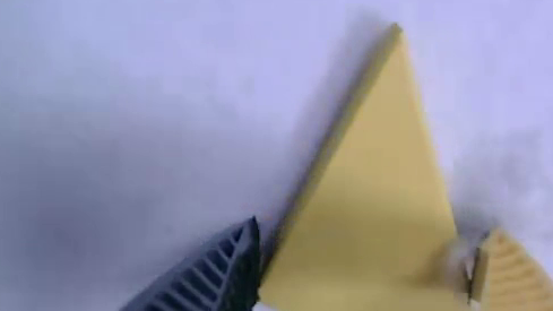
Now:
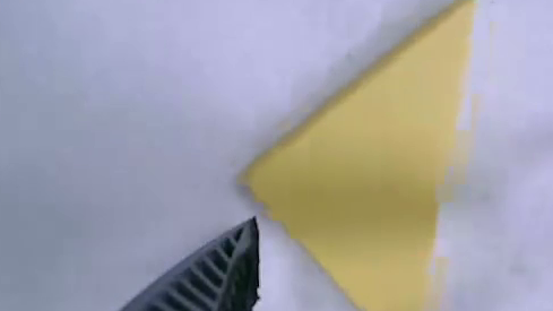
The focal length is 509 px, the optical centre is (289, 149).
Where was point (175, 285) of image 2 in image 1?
on the gripper
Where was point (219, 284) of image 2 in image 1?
on the gripper
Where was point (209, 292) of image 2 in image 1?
on the gripper
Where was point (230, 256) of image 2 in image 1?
on the gripper
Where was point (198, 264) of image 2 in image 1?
on the gripper
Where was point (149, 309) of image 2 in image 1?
on the gripper
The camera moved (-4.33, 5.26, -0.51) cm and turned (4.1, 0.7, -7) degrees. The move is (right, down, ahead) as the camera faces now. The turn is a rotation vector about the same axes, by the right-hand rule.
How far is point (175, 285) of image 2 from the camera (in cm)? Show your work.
Same point in image 1: it moves with the camera, so can't triangulate
Depth ≈ 10.0 cm
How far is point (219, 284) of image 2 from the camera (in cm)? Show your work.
Same point in image 1: it moves with the camera, so can't triangulate
Depth ≈ 10.4 cm
